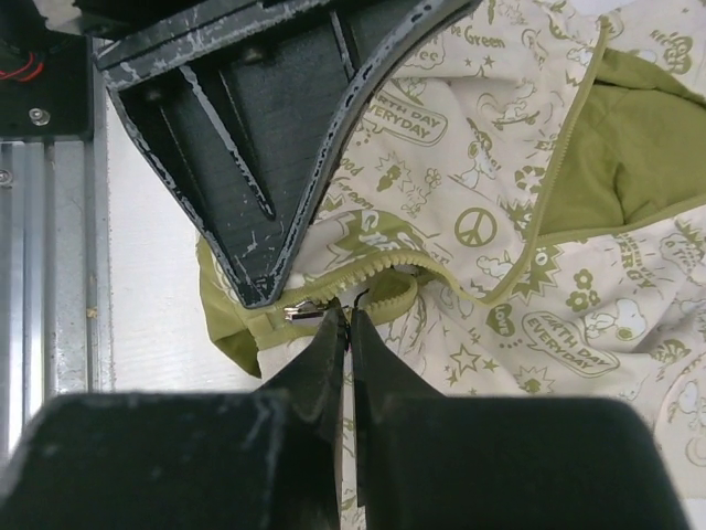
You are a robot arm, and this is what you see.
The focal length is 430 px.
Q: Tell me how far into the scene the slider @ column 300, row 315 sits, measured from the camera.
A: 15.4 cm.
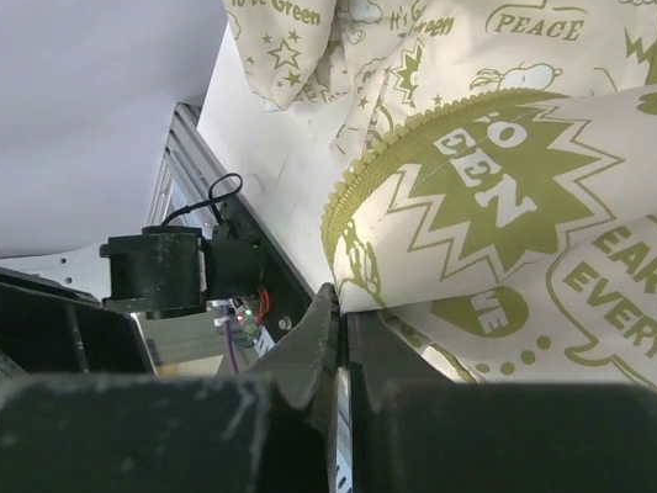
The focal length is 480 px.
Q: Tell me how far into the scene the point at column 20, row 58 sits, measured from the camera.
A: 56.2 cm.
